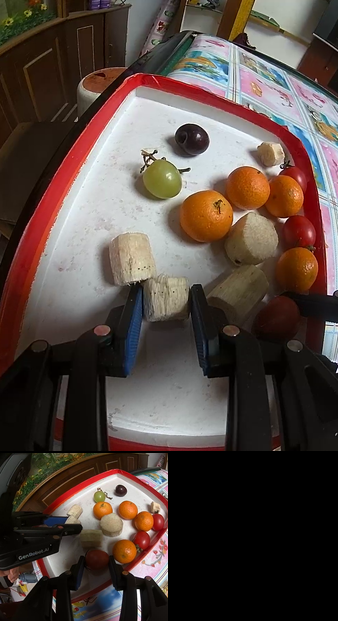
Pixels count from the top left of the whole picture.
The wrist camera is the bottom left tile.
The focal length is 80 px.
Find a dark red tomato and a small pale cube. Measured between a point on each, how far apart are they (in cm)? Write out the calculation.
Dark red tomato: pixel (97, 559), depth ≈ 10.1 cm
Small pale cube: pixel (155, 507), depth ≈ 11.5 cm
Difference across the image ≈ 14.5 cm
Depth difference = 11.5 - 10.1 = 1.4 cm
Distance = sqrt(difference across the image^2 + depth difference^2) = sqrt(14.5^2 + 1.4^2) = 14.6 cm
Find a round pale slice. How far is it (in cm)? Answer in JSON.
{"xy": [111, 524], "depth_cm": 11.3}
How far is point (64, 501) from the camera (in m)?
0.172
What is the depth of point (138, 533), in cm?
10.8
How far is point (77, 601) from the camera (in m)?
0.086
